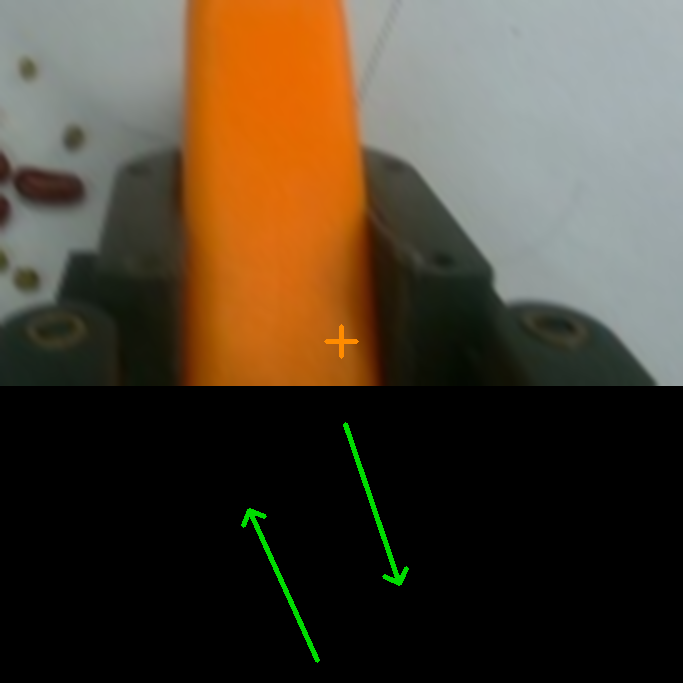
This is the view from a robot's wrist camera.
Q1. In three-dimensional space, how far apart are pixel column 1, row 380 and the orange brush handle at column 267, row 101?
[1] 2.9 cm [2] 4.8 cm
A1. [2]

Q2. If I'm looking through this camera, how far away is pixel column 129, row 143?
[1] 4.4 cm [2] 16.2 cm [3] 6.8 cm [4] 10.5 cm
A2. [2]

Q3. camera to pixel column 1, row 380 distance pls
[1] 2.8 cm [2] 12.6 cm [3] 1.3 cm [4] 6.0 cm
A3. [4]

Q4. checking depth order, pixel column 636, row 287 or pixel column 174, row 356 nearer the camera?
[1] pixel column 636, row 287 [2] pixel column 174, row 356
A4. [2]

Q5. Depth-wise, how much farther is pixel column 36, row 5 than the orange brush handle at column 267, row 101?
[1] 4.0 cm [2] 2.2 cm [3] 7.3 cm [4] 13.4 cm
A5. [3]

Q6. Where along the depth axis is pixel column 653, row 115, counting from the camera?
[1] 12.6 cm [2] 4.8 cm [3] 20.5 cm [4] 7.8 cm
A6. [3]

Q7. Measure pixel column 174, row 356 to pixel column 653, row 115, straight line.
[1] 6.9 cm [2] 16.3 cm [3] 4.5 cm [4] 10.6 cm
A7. [2]

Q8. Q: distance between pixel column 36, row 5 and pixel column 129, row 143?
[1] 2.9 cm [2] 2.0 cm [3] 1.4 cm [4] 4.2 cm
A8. [4]

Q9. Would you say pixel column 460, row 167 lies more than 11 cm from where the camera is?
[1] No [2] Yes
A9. [2]

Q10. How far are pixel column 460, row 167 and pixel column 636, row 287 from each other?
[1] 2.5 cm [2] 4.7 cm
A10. [2]

